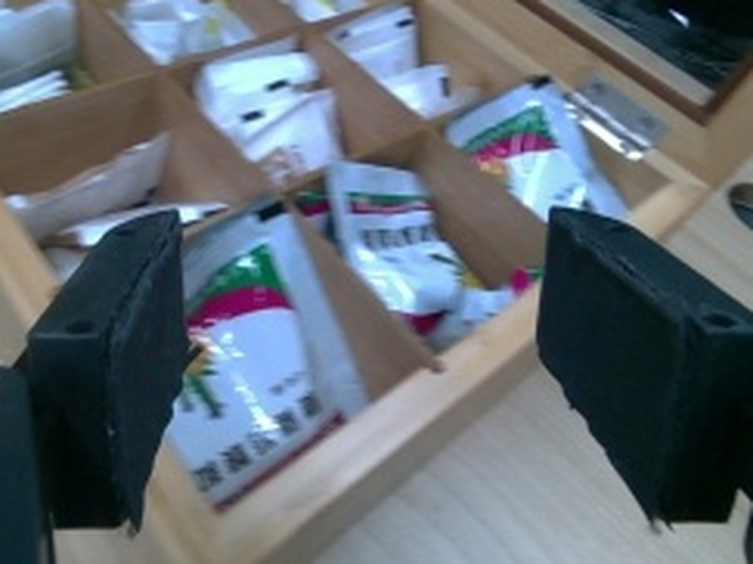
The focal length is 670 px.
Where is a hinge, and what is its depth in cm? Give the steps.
Location: (615, 119)
Edges: (577, 91), (652, 146)
Size in pixels = sqrt((652 - 577)**2 + (146 - 91)**2) = 93 px
Physical size ~ 3.7 cm
Depth = focal length * physical size / size in pixels = 670 * 3.7 / 93 = 26.7 cm
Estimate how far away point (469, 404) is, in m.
0.200
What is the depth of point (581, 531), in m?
0.231
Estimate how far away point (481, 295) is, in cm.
21.1
